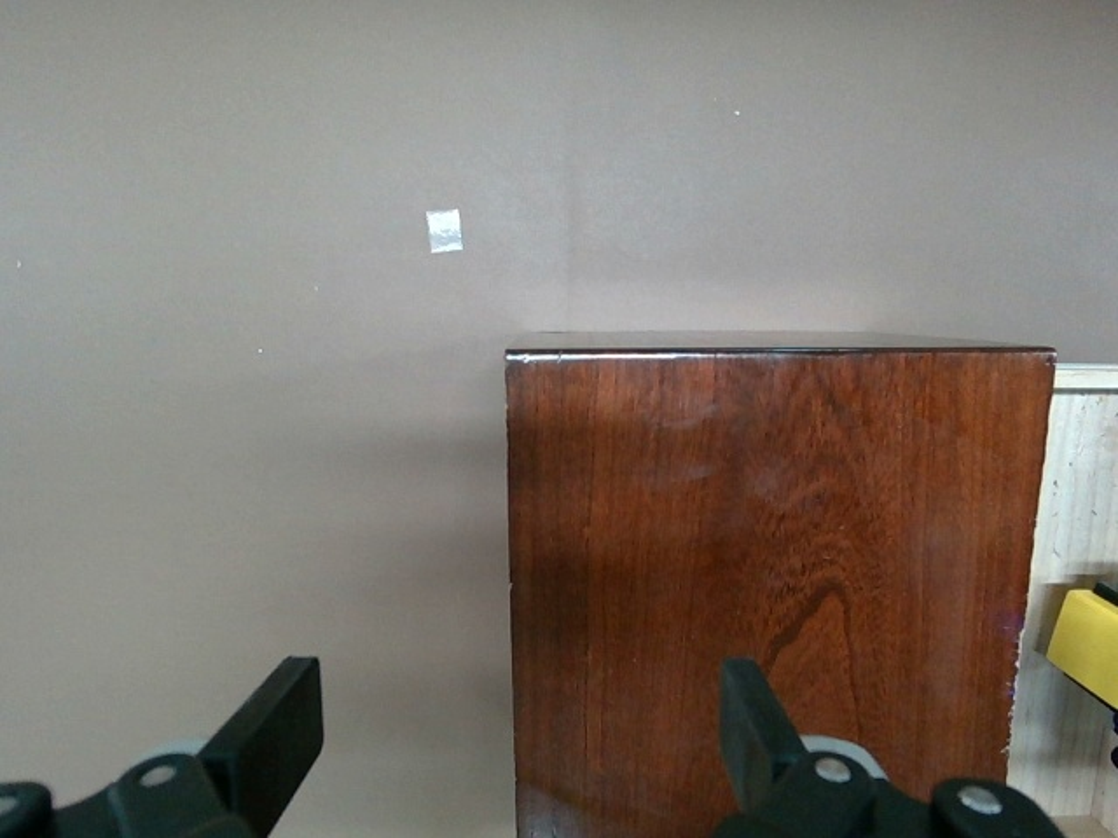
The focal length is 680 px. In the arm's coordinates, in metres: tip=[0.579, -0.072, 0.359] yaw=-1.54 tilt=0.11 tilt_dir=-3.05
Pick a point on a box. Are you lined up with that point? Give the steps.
Box: pixel (771, 557)
Spot straight below the gripper: (540, 493)
Error right in the image ≈ 0.110 m
Error up in the image ≈ -0.034 m
Image right, in the arm's axes = (cos(yaw), sin(yaw)) = (cos(-1.54), sin(-1.54)) = (0.031, -1.000)
Image up, in the arm's axes = (-sin(yaw), cos(yaw)) = (1.000, 0.031)
Move = error right × image right + error up × image up = 0.110 × (0.031, -1.000) + (-0.034) × (1.000, 0.031) = (-0.031, -0.111) m
Goal = tip + move = (0.579, -0.072) + (-0.031, -0.111) = (0.548, -0.183) m
Distance to move = √((-0.031)² + (-0.111)²) = 0.115 m
Lined up (within 0.02 m)? 0.115 ≥ 0.02, so no
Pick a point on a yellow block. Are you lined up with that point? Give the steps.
Yellow block: pixel (1087, 643)
Spot straight below the gripper: (540, 493)
Error right in the image ≈ 0.313 m
Error up in the image ≈ -0.112 m
Image right, in the arm's axes = (cos(yaw), sin(yaw)) = (cos(-1.54), sin(-1.54)) = (0.031, -1.000)
Image up, in the arm's axes = (-sin(yaw), cos(yaw)) = (1.000, 0.031)
Move = error right × image right + error up × image up = 0.313 × (0.031, -1.000) + (-0.112) × (1.000, 0.031) = (-0.102, -0.316) m
Goal = tip + move = (0.579, -0.072) + (-0.102, -0.316) = (0.477, -0.388) m
Distance to move = √((-0.102)² + (-0.316)²) = 0.332 m
Lined up (within 0.02 m)? 0.332 ≥ 0.02, so no
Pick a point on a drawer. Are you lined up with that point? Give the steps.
Drawer: pixel (1080, 463)
Spot straight below the gripper: (540, 493)
Error right in the image ≈ 0.334 m
Error up in the image ≈ -0.017 m, after correcting for the viewing angle (in raw pixels, the point is above the landing spot)
Image right, in the arm's axes = (cos(yaw), sin(yaw)) = (cos(-1.54), sin(-1.54)) = (0.031, -1.000)
Image up, in the arm's axes = (-sin(yaw), cos(yaw)) = (1.000, 0.031)
Move = error right × image right + error up × image up = 0.334 × (0.031, -1.000) + (-0.017) × (1.000, 0.031) = (-0.007, -0.335) m
Goal = tip + move = (0.579, -0.072) + (-0.007, -0.335) = (0.572, -0.407) m
Distance to move = √((-0.007)² + (-0.335)²) = 0.335 m
Lined up (within 0.02 m)? 0.335 ≥ 0.02, so no
